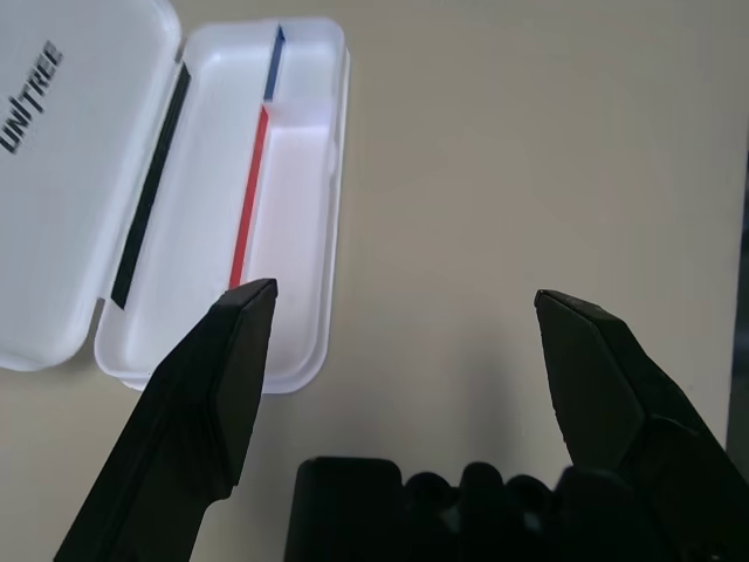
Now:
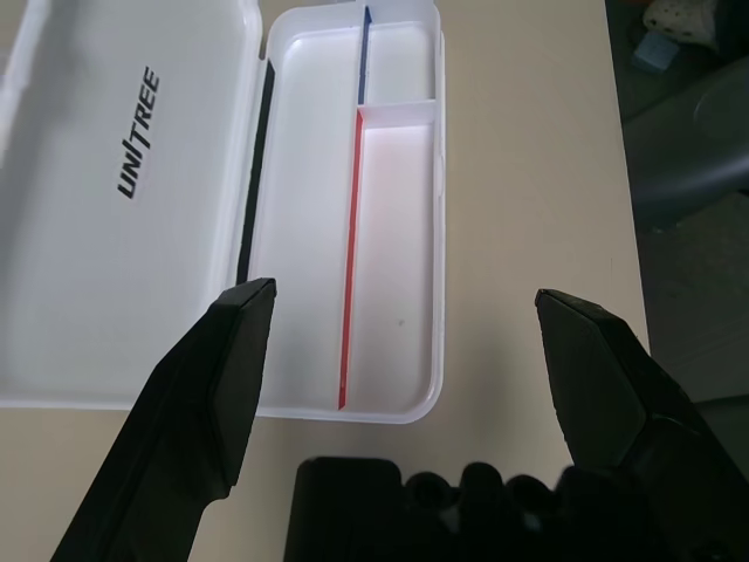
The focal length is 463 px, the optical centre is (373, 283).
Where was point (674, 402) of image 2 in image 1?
on the gripper
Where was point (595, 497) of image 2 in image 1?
on the gripper
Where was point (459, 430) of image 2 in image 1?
hidden
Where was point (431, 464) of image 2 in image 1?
hidden
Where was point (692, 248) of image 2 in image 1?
hidden
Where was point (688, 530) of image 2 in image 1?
on the gripper
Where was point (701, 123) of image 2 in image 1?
out of view
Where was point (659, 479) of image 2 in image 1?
on the gripper
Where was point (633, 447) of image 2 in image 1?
on the gripper
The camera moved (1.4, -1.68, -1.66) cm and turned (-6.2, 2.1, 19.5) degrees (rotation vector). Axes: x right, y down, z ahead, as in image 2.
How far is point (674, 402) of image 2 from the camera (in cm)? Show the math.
Same point in image 1: it moves with the camera, so can't triangulate
Depth by eye: about 7.6 cm
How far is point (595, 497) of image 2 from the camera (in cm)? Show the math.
Same point in image 1: it moves with the camera, so can't triangulate
Depth by eye: about 6.2 cm
